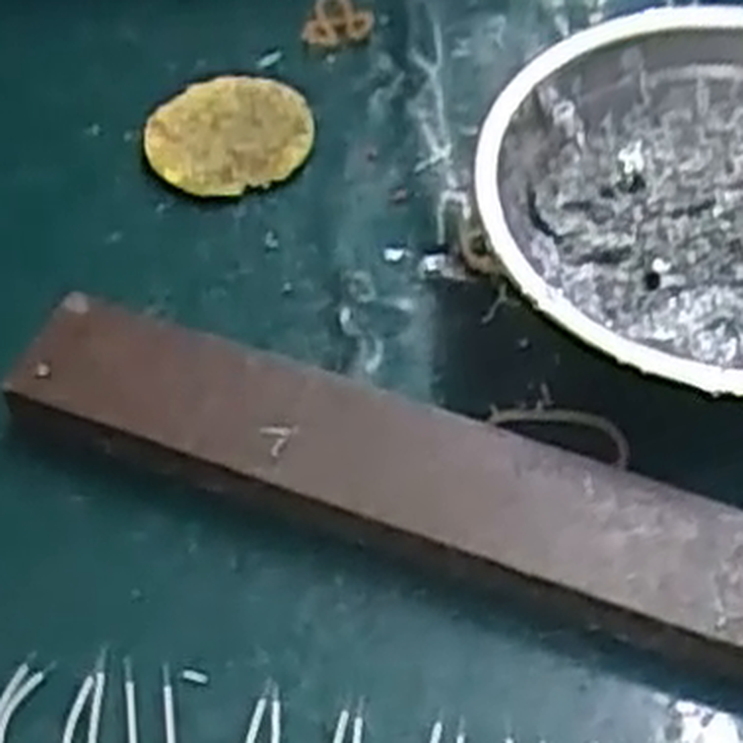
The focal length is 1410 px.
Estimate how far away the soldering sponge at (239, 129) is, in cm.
39.9
